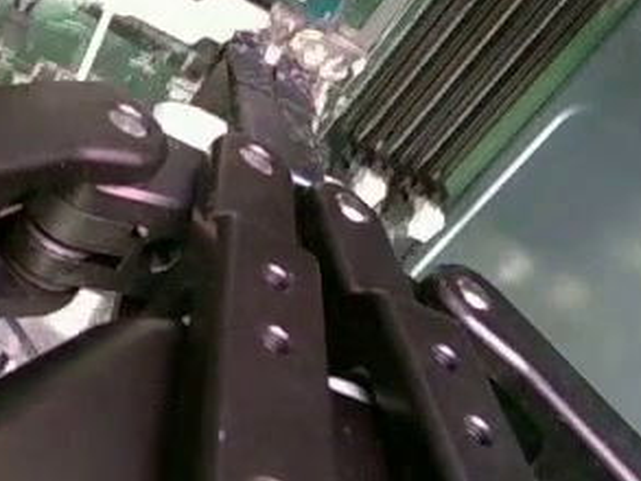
Operator: Work out how far pixel [101, 287] is from pixel [563, 86]. (Unit: meters) Number only.
Robot: 0.172
Operator: Okay, pixel [563, 86] versus pixel [338, 361]: which one's closer to the camera?
Robot: pixel [338, 361]
Operator: What depth would a depth sensor at the camera report for pixel [101, 287] (meters)? Number only.
Robot: 0.111
Operator: Looking at this photo, what's the depth of pixel [16, 47] (meters)? Number only.
Robot: 0.219
Operator: How far back from the lens is pixel [530, 147] (meters)? Number only.
Robot: 0.251
